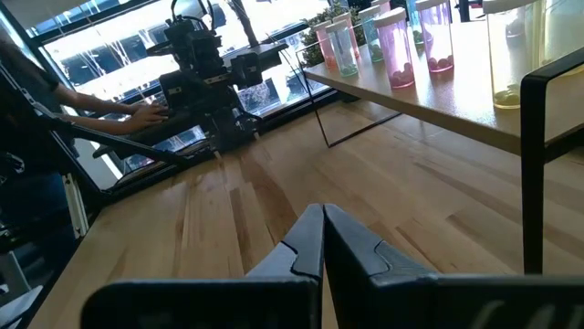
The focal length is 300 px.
**Question:** Compare the surface at 350,89 with the surface at 451,88: which one is closer to the camera?
Options: the surface at 451,88 | the surface at 350,89
**Answer:** the surface at 451,88

**Question:** Where along the depth axis is the surface at 406,118, counting from the camera?
Options: 30 cm | 54 cm
**Answer:** 54 cm

**Question:** How far off is the surface at 82,274 from whoever took this picture?
Options: 47 cm | 80 cm
**Answer:** 47 cm

